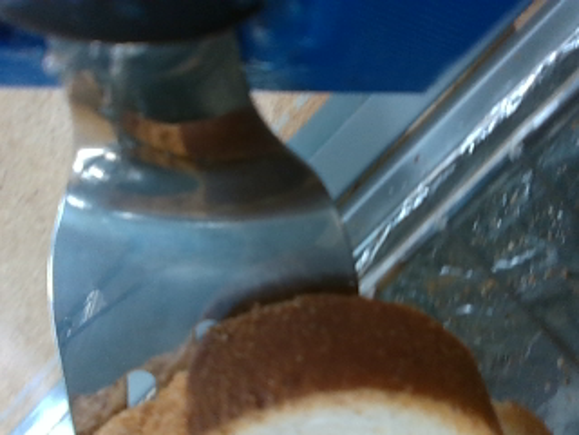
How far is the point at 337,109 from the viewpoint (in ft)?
0.53

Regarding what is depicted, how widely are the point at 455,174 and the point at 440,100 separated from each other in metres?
0.02

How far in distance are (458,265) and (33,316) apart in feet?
0.60

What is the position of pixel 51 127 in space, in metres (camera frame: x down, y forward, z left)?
(-0.036, 0.227, 0.101)

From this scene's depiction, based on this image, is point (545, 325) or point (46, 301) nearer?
point (545, 325)

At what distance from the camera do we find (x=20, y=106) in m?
0.23

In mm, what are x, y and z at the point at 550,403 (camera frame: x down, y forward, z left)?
(60, 180, -81)

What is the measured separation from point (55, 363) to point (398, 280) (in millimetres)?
167

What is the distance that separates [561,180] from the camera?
6.38 inches

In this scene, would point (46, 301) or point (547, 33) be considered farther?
point (46, 301)

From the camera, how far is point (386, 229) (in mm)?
148

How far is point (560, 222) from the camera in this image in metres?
0.17

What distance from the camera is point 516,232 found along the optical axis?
6.53 inches

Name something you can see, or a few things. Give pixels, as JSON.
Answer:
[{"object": "shiny spatula blade", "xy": [199, 236]}, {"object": "toast", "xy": [335, 372]}]

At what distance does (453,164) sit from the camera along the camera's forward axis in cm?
14.4

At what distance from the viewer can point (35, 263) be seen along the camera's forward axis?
9.39 inches

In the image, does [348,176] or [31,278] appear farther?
[31,278]

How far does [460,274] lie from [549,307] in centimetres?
3.0
